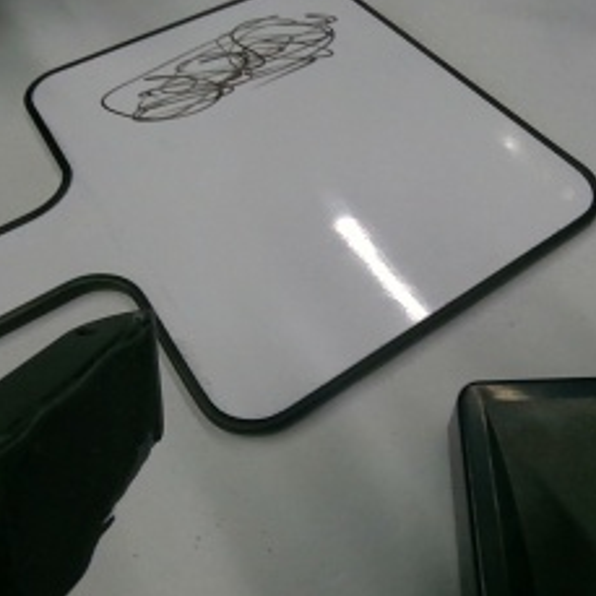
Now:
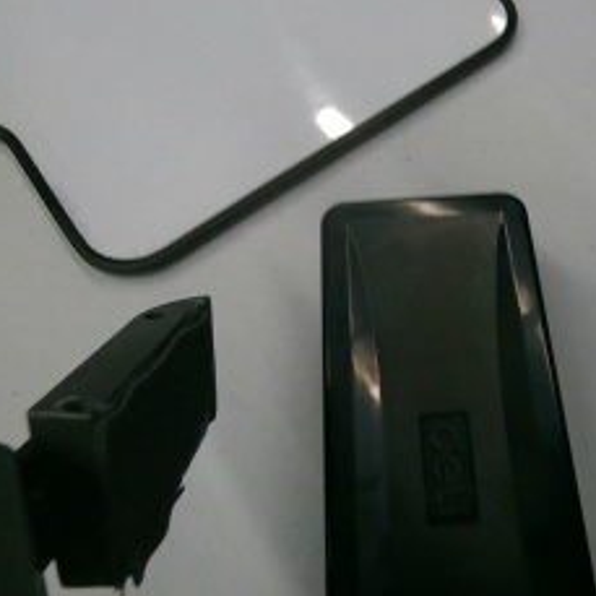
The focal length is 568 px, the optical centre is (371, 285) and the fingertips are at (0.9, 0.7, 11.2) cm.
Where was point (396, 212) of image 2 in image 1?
[529, 393]
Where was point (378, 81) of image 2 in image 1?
[480, 251]
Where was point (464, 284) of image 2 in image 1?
out of view
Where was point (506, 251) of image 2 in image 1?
out of view
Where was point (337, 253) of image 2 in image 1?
[475, 431]
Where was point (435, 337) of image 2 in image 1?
[581, 523]
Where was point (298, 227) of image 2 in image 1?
[410, 390]
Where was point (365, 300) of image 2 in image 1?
[508, 480]
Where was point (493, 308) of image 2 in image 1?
out of view
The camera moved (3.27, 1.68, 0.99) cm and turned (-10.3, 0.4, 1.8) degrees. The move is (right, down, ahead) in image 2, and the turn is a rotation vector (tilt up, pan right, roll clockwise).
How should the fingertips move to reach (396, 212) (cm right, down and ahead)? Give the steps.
Same point in image 1: (529, 393)
Lens distortion: small
Without the rotation = (529, 393) rotated by (10.3, -0.4, -1.8) degrees = (524, 285)
Disparity in x = 524 - 396 = 128 px
Pixels from centre = 524 - 371 = 153 px
Depth = (focal length * move right - pixels from centre * move ahead) / disparity = (568 * 3.27 - 153 * 0.99) / 128 = (1857.36 - 151.47) / 128 = 1705.89 / 128 = 13.3 cm
Right of the camera = (x - centre x) * depth / focal length = (396 - 371) * 13.3 / 568 = 0.6 cm
Down from the camera = (y - centre y) * depth / focal length = (212 - 285) * 13.3 / 568 = -1.7 cm
From the fingertips = (right, down, depth) - fingertips = (0.6, -1.7, 13.3) - (0.9, 0.7, 11.2) = (-0.3, -2.4, 2.1) cm
Between the fingers? no
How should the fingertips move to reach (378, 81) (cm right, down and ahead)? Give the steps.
Same point in image 1: (480, 251)
Lens distortion: small
Without the rotation = (480, 251) rotated by (10.3, -0.4, -1.8) degrees = (476, 143)
Disparity in x = 476 - 378 = 98 px
Pixels from centre = 476 - 371 = 105 px
Depth = (focal length * move right - pixels from centre * move ahead) / disparity = (568 * 3.27 - 105 * 0.99) / 98 = (1857.36 - 103.95) / 98 = 1753.41 / 98 = 17.9 cm
Right of the camera = (x - centre x) * depth / focal length = (378 - 371) * 17.9 / 568 = 0.2 cm
Down from the camera = (y - centre y) * depth / focal length = (81 - 285) * 17.9 / 568 = -6.4 cm
From the fingertips = (right, down, depth) - fingertips = (0.2, -6.4, 17.9) - (0.9, 0.7, 11.2) = (-0.7, -7.1, 6.7) cm
Between the fingers? no
